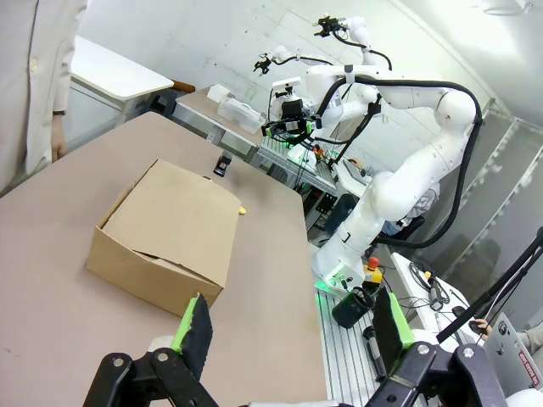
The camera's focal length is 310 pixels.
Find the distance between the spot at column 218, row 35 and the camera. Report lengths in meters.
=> The spot at column 218, row 35 sits about 2.871 m away.
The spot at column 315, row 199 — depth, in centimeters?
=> The camera is 227.0 cm from the spot at column 315, row 199.
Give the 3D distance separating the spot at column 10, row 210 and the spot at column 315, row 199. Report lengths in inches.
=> They're about 80.8 in apart.
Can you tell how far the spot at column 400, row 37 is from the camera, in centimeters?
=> Estimated at 290.2 cm.
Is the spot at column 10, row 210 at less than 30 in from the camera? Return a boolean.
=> true
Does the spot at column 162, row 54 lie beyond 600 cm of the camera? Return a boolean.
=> false
